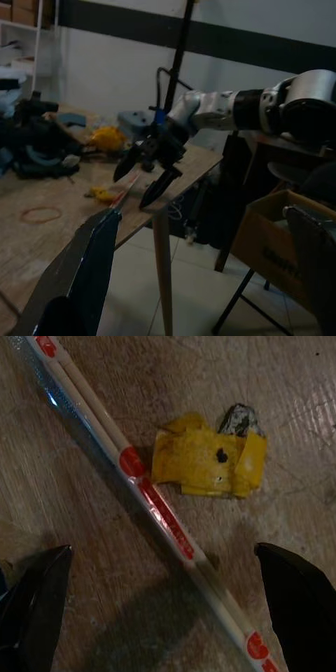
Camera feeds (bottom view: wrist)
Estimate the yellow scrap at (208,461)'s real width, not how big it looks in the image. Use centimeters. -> Just about 2.3 centimeters.
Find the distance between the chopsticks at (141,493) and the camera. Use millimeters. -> I'd estimate 113 millimeters.
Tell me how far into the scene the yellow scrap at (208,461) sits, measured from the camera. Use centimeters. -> Close to 11.4 centimeters.
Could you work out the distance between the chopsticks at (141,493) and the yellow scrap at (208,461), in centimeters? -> Estimated: 2.6 centimeters.
